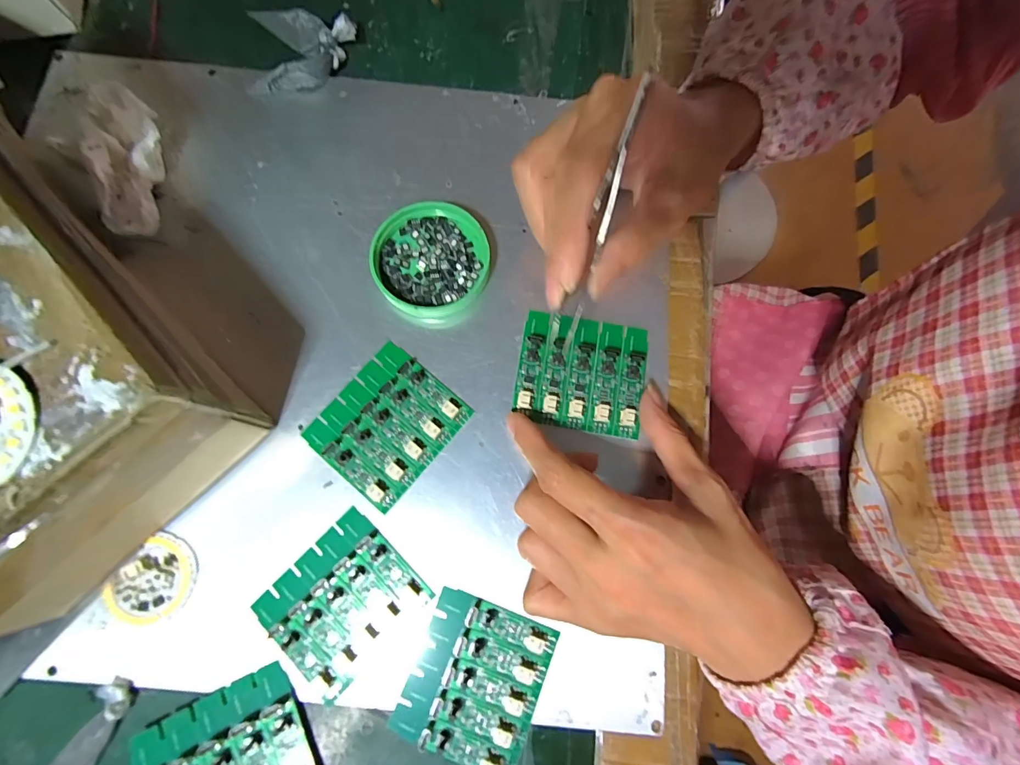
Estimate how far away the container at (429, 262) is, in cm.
24.1
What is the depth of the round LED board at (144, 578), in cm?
21.1
